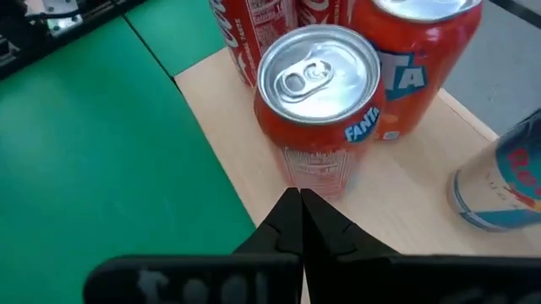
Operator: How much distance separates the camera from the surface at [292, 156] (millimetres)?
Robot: 142 millimetres.
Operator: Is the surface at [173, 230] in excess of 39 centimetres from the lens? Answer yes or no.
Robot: No.
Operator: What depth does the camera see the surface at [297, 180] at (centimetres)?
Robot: 17.7 centimetres.
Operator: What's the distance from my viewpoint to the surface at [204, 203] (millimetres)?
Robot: 285 millimetres.
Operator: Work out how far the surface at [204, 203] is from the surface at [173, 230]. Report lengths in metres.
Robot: 0.041 metres.
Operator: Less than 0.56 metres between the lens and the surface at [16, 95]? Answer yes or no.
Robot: Yes.
